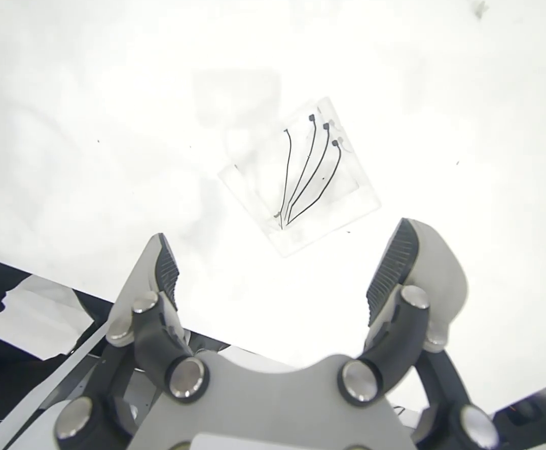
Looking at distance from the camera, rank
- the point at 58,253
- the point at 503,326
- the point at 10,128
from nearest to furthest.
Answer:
the point at 10,128 < the point at 58,253 < the point at 503,326

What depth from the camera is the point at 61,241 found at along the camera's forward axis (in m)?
0.24

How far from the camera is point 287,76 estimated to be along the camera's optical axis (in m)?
0.17

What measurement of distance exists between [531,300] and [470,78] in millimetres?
279

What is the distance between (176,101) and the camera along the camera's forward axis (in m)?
0.17

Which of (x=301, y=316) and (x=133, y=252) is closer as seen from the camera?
(x=133, y=252)

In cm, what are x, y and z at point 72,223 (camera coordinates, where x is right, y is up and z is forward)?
(-20.3, 0.2, 23.2)

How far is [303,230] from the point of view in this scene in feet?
0.75

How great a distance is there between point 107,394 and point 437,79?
0.25 metres

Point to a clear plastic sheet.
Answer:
[357, 191]

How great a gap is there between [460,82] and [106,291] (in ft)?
1.33

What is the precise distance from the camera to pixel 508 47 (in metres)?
0.15

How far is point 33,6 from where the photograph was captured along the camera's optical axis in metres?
0.15

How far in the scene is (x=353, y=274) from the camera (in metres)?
0.26

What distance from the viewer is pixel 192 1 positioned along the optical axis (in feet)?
0.48

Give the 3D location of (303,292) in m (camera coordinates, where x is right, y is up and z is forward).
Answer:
(0.036, -0.080, 0.271)

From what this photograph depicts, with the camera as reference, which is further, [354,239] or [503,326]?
[503,326]
